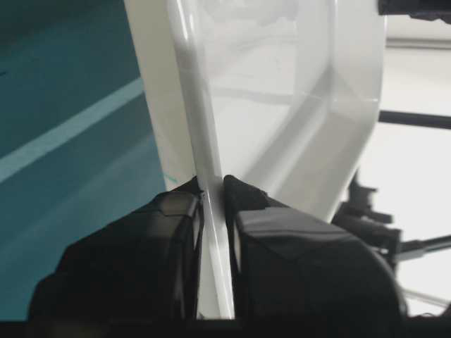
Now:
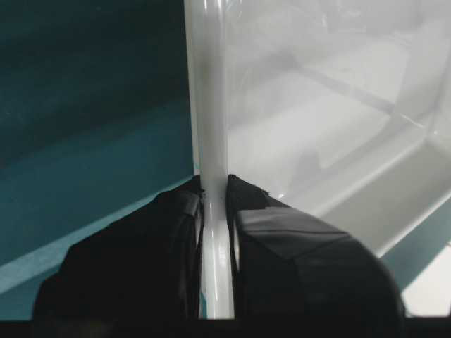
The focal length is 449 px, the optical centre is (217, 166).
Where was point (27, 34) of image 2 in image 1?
out of view
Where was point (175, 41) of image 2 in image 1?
out of view
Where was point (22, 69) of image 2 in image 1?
out of view
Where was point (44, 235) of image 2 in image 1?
out of view
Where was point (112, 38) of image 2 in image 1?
out of view
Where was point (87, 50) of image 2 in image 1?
out of view
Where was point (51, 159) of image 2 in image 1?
out of view
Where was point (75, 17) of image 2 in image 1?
out of view
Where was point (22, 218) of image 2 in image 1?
out of view
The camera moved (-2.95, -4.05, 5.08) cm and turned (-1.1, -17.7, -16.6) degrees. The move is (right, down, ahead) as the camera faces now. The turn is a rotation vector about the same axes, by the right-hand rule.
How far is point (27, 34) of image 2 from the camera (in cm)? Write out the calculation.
In image 1: out of view, so can't triangulate
Depth ≈ 15.1 cm
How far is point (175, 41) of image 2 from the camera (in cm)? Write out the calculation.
In image 1: out of view, so can't triangulate
Depth ≈ 18.6 cm
